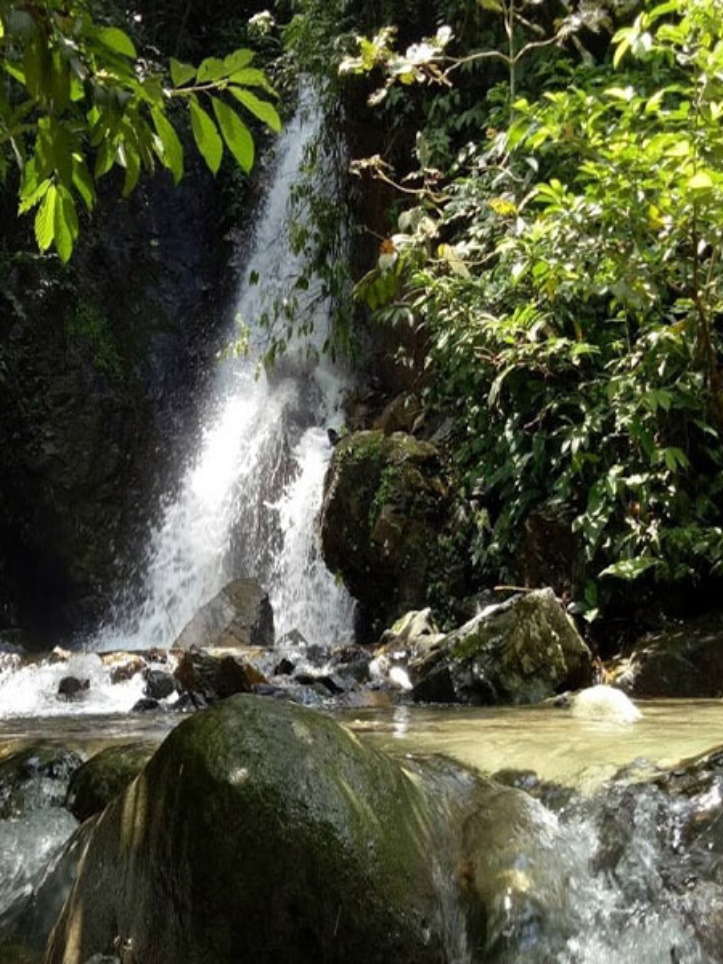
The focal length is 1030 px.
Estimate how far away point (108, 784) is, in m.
3.75
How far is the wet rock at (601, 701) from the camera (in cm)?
507.4
